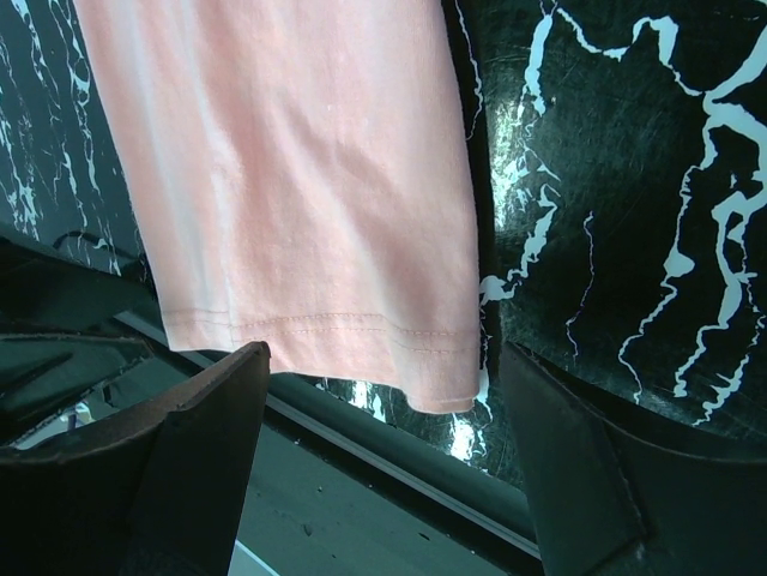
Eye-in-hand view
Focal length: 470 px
- How far across, left or right, is the cloth located at (289, 131) from the jaws?
- 0.037m left.
- How far ahead, along the approach direction, is the cloth located at (289, 131) from the gripper fingers?
- 0.087m.
